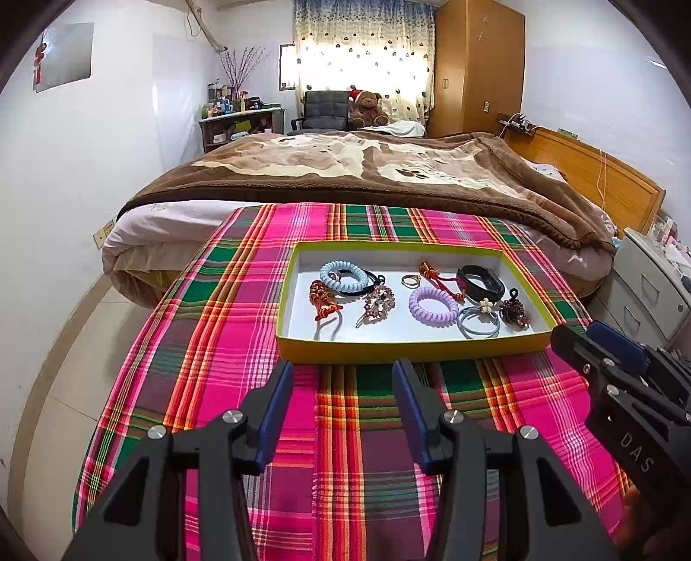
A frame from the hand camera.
Query: What is the depth value of the shallow yellow-rimmed tray located at (415, 345)? Reply in plain English.
Result: 20.1 centimeters.
Query: what is the distance from camera to the brown blanket located at (346, 168) minus the distance to the flower located at (478, 326)
Reply in plain English.
Result: The brown blanket located at (346, 168) is farther by 62.4 centimeters.
Query: How much is the distance from the shallow yellow-rimmed tray located at (415, 345) to the pink crystal clip located at (377, 302)? Reply in plain English.
Result: Around 8.3 centimeters, point to point.
Query: Of the point at (503, 117) and the pink crystal clip located at (377, 302), which one is farther from the camera? Reply in plain English.
Result: The point at (503, 117) is further.
Query: Which of the dark beaded clip located at (514, 313) and the point at (449, 392) is the camera farther from? Reply in plain English.
Result: the dark beaded clip located at (514, 313)
Query: Is the separation between the point at (504, 379) and the camera under 30 centimeters?
Result: yes
